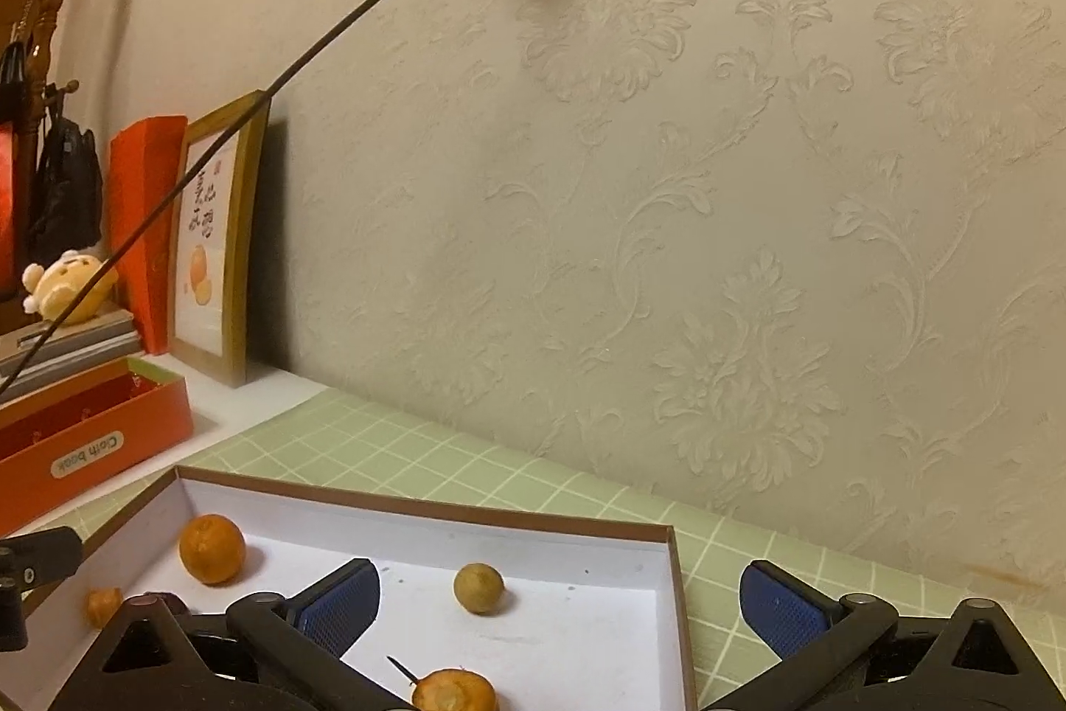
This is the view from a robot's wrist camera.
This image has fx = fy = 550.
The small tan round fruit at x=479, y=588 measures 0.028 m across.
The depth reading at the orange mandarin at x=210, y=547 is 0.265 m.
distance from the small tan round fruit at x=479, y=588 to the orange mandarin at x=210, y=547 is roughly 0.160 m
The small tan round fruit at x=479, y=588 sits 0.275 m from the camera.
